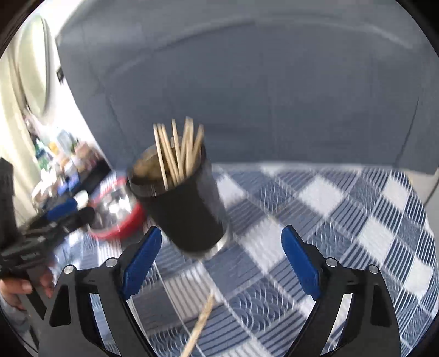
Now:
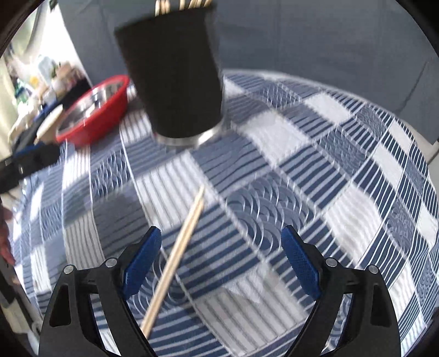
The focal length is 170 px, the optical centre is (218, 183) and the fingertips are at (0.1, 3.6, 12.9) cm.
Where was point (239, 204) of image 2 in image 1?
[237, 303]
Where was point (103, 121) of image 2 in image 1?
[130, 228]
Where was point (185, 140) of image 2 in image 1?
[197, 254]
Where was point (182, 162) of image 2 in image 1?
[197, 270]
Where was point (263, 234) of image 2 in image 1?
[253, 321]
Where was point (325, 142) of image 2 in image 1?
[312, 241]
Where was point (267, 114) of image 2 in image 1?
[263, 223]
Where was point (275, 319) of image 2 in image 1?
out of view
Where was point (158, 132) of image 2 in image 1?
[177, 247]
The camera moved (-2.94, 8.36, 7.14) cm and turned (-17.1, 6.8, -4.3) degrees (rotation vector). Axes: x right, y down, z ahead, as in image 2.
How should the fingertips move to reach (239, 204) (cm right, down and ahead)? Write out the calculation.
In image 1: (237, 303)
Lens distortion: too large to triangulate
Estimated depth ≈ 16.2 cm
Right of the camera = (x - centre x) * depth / focal length = (239 - 218) * 16.2 / 170 = 2.0 cm
Down from the camera = (y - centre y) * depth / focal length = (204 - 183) * 16.2 / 170 = 2.0 cm
Offset = (right, down, depth) - fingertips = (2.0, 2.0, 16.2) - (0.1, 3.6, 12.9) = (1.9, -1.6, 3.3) cm
If I closed now, would that point be between the fingertips? no
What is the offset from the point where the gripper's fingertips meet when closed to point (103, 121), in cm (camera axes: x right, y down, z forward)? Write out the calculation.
In image 1: (130, 228)
Lens distortion: too large to triangulate
Estimated depth ≈ 20.8 cm
Right of the camera ≈ -18.1 cm
Down from the camera ≈ -9.7 cm
Offset = (right, down, depth) - fingertips = (-18.1, -9.7, 20.8) - (0.1, 3.6, 12.9) = (-18.2, -13.3, 7.9) cm
If I closed now, would that point be between the fingertips? no
